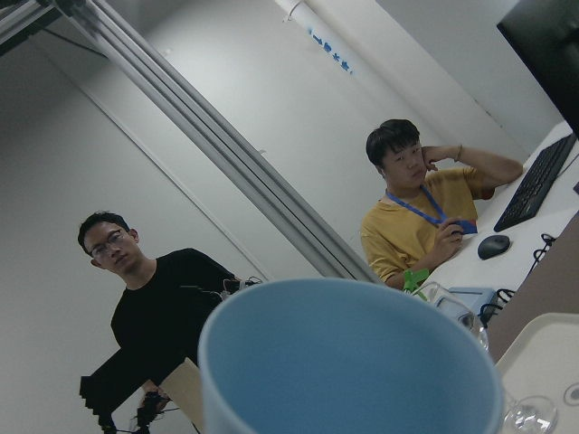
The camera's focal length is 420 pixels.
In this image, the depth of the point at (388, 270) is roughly 5.3 feet.
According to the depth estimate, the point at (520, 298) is 2.3 feet from the camera.
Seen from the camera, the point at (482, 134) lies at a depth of 7.7 feet.
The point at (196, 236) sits 8.2 feet from the camera.
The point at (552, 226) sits 3.4 feet from the camera.
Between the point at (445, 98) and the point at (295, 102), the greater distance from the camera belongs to the point at (295, 102).
